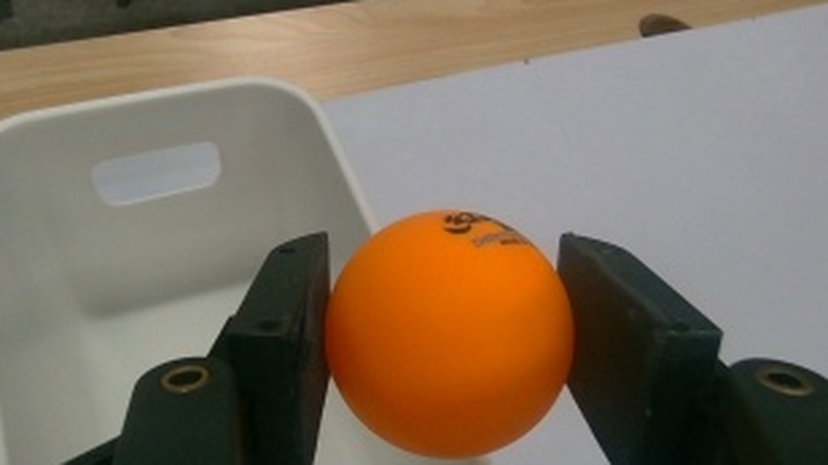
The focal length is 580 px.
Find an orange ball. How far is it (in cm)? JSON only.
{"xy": [450, 321], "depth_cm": 8.2}
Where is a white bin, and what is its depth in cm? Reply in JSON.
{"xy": [108, 278], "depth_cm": 21.7}
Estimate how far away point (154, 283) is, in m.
0.229
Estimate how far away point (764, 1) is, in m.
0.472
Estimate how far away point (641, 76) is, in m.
0.366
